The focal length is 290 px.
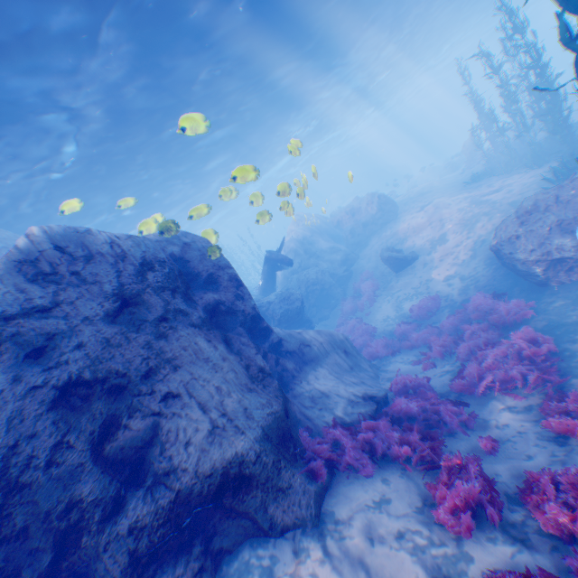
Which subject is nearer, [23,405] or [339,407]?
[23,405]

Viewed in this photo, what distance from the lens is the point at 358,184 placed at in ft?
189

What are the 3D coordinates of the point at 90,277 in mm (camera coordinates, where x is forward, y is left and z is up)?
(5234, 3590, 204)

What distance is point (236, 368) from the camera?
592cm

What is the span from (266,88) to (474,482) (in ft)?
69.9

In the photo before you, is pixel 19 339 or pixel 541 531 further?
pixel 19 339

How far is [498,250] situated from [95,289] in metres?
12.6

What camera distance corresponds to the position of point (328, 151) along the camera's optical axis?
5212 cm

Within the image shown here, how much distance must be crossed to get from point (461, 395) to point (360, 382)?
2.70 metres

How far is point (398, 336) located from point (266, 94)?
17219mm

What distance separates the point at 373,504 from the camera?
4898mm

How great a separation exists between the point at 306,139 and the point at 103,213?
82.1 feet

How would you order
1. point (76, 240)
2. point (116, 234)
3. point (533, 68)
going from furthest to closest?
point (533, 68) → point (116, 234) → point (76, 240)

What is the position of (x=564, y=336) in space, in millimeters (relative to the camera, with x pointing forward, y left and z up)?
(7359, -7003, -1207)

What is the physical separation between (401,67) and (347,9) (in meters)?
20.3

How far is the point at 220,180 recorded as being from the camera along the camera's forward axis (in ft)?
98.2

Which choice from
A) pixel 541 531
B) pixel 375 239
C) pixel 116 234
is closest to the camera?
pixel 541 531

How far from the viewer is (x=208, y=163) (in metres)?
23.7

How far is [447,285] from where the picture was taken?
1374cm

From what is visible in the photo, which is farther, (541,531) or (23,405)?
(23,405)

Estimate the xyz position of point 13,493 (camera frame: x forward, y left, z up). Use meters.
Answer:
(3.86, 3.69, -2.73)

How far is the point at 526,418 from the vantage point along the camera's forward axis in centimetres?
590

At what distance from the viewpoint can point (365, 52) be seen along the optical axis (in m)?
22.2
